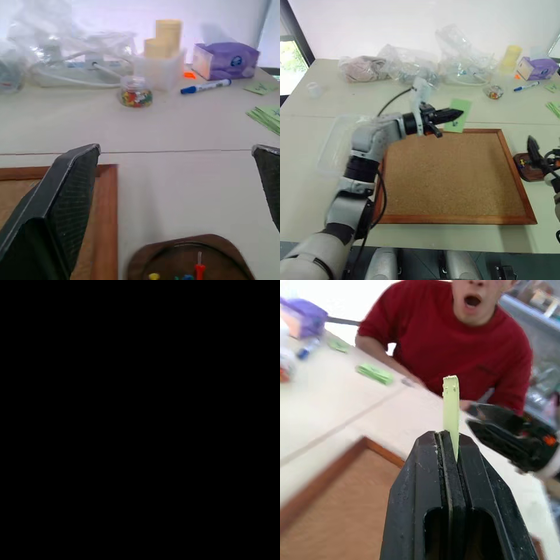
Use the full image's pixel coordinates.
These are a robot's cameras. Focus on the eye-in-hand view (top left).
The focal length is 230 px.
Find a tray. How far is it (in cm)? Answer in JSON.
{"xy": [141, 265], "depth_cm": 17.0}
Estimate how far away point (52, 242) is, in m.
0.059
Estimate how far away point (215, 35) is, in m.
0.555
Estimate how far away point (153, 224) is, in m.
0.215
